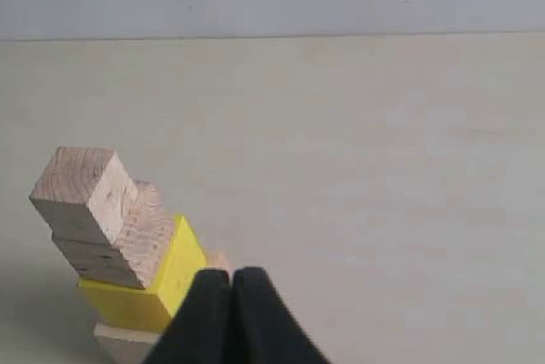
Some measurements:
**Question:** Please say which way the grainy wood cube at <84, 192> must be moved horizontally for it to be centred in this photo.
**Answer:** Right.

**Question:** Measured from the camera's view, what's the offset of the yellow cube at <145, 310> from the grainy wood cube at <84, 192> in left/right, up/down and forward/back? (Unit: mm)
**Answer:** 24 millimeters right, then 83 millimeters down, then 74 millimeters forward.

**Question:** Suppose the fingers open to 30 millimeters. Is the grainy wood cube at <84, 192> too wide to slip between them?
**Answer:** Yep.

